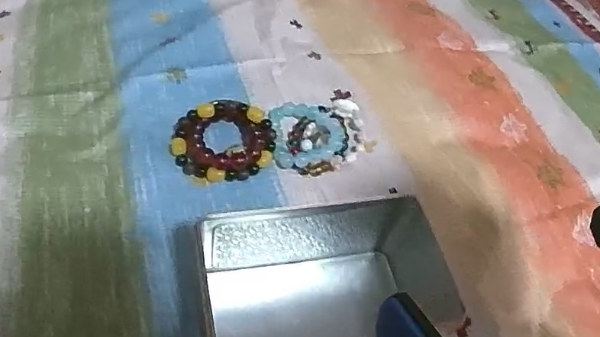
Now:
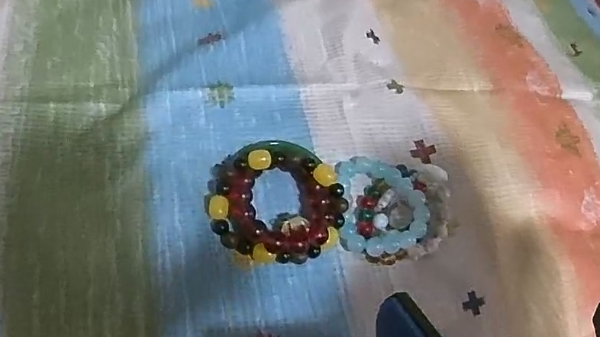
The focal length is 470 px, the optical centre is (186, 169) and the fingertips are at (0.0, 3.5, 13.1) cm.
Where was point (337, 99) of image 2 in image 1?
[268, 69]
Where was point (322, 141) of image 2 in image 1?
[257, 97]
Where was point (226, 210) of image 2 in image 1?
[184, 148]
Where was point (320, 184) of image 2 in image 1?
[253, 122]
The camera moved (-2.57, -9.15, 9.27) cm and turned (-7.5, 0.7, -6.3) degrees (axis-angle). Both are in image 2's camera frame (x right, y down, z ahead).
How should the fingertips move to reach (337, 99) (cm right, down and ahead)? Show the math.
Same point in image 1: (268, 69)
Lens distortion: small
With the camera's turn undone = (268, 69) rotated by (7.5, -0.7, 6.3) degrees = (279, 13)
Disparity in y = 13 − 99 = -86 px
Pixels from centre = 13 − 169 = -156 px
Depth = (focal length × move down − pixels from centre × move ahead) ÷ disparity = (470 × (-9.15) − (-156) × 9.27) ÷ (-86) = (-4300.5 − (-1446.12)) ÷ (-86) = -2854.38 ÷ (-86) = 33.2 cm
Right of the camera ≈ 11.2 cm
Down from the camera ≈ -5.1 cm
Offset = (right, down, depth) − fingertips = (11.2, -5.1, 33.2) − (0.0, 3.5, 13.1) = (11.2, -8.6, 20.1) cm
If I closed now, would that point be between the fingertips? no
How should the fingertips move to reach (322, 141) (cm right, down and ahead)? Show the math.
Same point in image 1: (257, 97)
Lens distortion: small
With the camera's turn undone = (257, 97) rotated by (7.5, -0.7, 6.3) degrees = (264, 41)
Disparity in y = 41 − 141 = -100 px
Pixels from centre = 41 − 169 = -128 px
Depth = (focal length × move down − pixels from centre × move ahead) ÷ disparity = (470 × (-9.15) − (-128) × 9.27) ÷ (-100) = (-4300.5 − (-1186.56)) ÷ (-100) = -3113.94 ÷ (-100) = 31.1 cm
Right of the camera ≈ 9.3 cm
Down from the camera ≈ -1.9 cm
Offset = (right, down, depth) − fingertips = (9.3, -1.9, 31.1) − (0.0, 3.5, 13.1) = (9.3, -5.4, 18.0) cm
If I closed now, would that point be between the fingertips? no
